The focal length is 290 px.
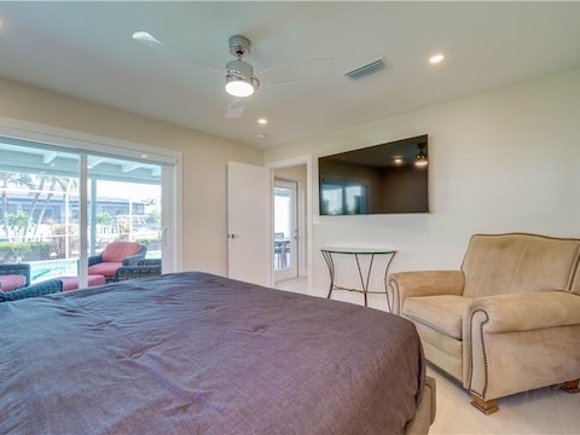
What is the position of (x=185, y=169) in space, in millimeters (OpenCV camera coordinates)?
(-1350, -616, 3780)

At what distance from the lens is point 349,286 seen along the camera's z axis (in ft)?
12.8

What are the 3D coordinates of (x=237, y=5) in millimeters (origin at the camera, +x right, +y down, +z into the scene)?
(-302, -1216, 1680)

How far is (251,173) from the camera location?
4.50 m

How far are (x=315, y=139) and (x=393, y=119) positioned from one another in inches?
45.3

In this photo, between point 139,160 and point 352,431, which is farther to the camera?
point 139,160

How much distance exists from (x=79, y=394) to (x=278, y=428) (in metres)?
0.51

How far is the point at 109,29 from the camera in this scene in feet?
6.18

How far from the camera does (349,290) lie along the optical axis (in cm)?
387

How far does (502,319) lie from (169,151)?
11.8ft

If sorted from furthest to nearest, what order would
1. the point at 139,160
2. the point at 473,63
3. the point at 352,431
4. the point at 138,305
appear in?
the point at 139,160 > the point at 473,63 > the point at 138,305 > the point at 352,431

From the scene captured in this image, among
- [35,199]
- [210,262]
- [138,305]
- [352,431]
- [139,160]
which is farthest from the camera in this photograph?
[210,262]

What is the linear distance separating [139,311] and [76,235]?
211 cm

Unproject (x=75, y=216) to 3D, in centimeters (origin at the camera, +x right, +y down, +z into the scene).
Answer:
(-218, -1, 297)

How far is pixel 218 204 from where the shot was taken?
414 centimetres

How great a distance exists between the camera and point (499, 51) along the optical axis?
213cm

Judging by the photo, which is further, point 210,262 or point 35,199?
point 210,262

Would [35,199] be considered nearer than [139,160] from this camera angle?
Yes

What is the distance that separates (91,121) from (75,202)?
33.4 inches

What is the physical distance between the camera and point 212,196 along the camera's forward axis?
4074 millimetres

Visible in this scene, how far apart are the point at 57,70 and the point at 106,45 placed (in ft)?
2.33

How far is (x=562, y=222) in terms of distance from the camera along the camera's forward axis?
2.45m

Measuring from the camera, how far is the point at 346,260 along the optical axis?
396 centimetres
